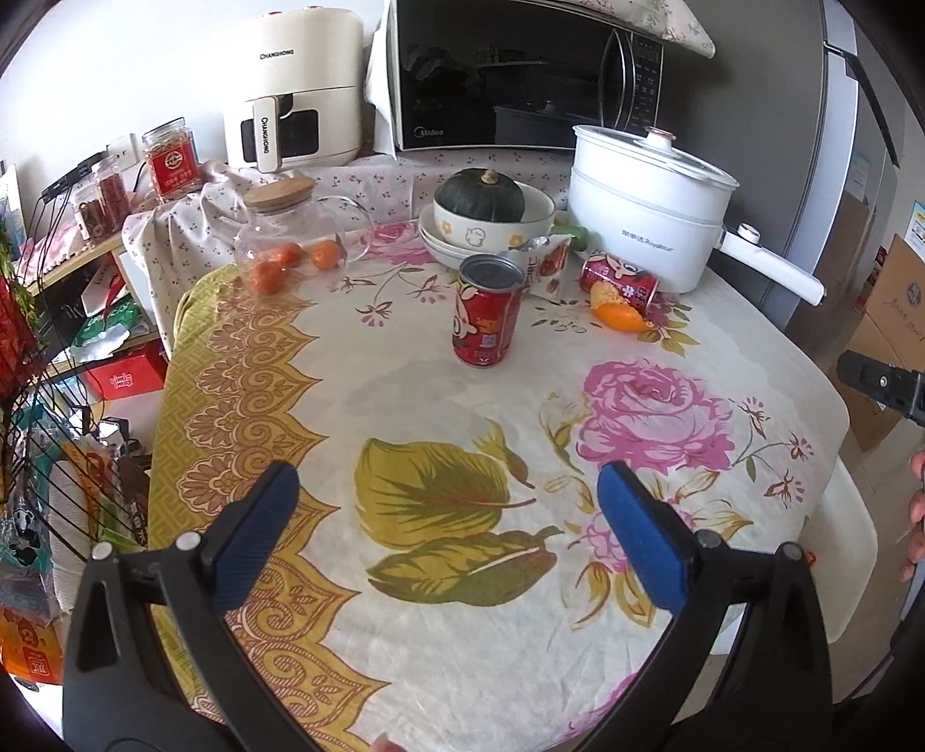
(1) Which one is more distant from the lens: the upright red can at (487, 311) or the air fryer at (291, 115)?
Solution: The air fryer, by depth.
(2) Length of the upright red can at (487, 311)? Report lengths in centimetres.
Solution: That's around 9.4 centimetres.
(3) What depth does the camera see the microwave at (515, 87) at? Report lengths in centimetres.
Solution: Somewhere near 38.8 centimetres.
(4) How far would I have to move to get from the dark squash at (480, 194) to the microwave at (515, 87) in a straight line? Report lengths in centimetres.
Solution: Approximately 22.0 centimetres.
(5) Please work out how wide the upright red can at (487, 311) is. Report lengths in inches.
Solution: 1.9 inches wide.
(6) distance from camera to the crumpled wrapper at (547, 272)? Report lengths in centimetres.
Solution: Approximately 36.7 centimetres.
